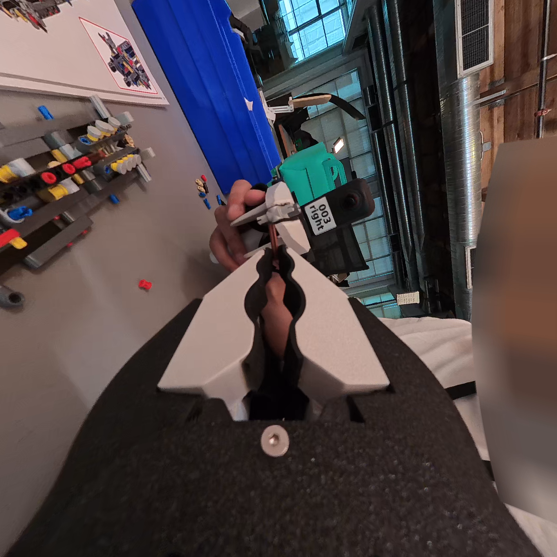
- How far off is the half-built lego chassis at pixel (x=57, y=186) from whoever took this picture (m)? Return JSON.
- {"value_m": 0.142}
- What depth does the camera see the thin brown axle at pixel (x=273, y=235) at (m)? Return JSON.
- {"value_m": 0.150}
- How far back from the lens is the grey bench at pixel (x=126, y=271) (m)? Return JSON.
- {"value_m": 0.201}
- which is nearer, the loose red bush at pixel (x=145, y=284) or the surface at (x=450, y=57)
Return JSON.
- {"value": "loose red bush at pixel (x=145, y=284)"}
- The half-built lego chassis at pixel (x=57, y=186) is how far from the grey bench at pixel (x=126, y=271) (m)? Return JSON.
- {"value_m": 0.077}
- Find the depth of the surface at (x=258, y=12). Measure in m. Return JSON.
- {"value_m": 3.754}
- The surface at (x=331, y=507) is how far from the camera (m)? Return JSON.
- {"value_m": 0.041}
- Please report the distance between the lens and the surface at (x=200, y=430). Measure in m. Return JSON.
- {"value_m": 0.051}
